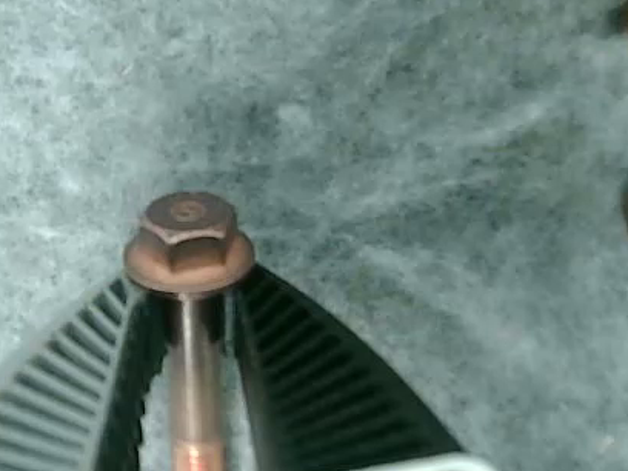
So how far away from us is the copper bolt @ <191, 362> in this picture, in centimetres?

Looks like 11.9 centimetres.

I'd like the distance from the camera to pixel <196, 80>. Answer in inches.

Looks like 4.8 inches.

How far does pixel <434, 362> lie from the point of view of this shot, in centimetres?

That's 13.8 centimetres.

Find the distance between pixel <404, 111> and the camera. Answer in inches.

It's about 5.0 inches away.

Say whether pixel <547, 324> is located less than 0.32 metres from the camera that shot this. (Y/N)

Y

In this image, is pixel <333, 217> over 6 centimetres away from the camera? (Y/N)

Y

